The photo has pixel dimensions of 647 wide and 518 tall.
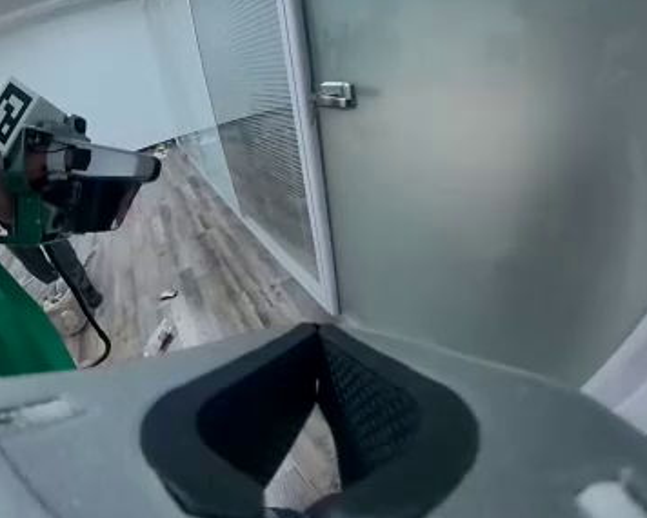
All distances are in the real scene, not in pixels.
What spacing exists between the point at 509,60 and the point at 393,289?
0.705 meters

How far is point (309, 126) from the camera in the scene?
76.9cm

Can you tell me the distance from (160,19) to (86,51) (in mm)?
1971

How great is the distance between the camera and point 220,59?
1.063 meters

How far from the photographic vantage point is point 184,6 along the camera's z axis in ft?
3.739

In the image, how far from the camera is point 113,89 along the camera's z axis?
2.947m

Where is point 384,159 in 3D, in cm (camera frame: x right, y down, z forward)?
(15.1, -23.9, 63.3)

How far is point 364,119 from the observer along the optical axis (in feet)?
2.013

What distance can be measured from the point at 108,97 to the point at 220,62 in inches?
138.56

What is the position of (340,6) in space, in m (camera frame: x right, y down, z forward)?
(0.044, -0.573, 0.464)

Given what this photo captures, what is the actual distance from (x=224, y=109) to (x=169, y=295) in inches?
44.76

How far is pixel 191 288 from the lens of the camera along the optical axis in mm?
1604

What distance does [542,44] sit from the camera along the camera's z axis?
246 mm

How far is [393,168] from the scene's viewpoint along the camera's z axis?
24.58 inches

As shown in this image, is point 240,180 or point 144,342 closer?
point 144,342

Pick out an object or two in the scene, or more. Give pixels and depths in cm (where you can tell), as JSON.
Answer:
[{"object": "glass door", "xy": [515, 62]}, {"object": "handle", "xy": [335, 93], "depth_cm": 63.5}]

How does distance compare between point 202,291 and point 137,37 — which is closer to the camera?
point 202,291

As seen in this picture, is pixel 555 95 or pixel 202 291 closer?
pixel 555 95
